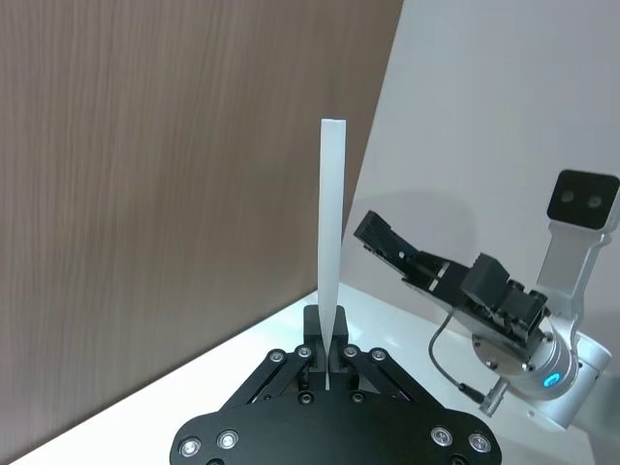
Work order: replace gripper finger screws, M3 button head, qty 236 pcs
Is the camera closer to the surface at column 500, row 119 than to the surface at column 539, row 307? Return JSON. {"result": false}
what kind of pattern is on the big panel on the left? It has a fine, streaky wood grain.
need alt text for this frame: Wrist view of a gripper holding a slim white strip, with a second robot arm nearby.
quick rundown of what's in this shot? A black gripper holds a thin white strip upright in front of a brown panel and a pale wall, with another robot arm off to the right.
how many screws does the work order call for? 236 pcs
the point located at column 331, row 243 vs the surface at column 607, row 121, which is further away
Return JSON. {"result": "surface at column 607, row 121"}
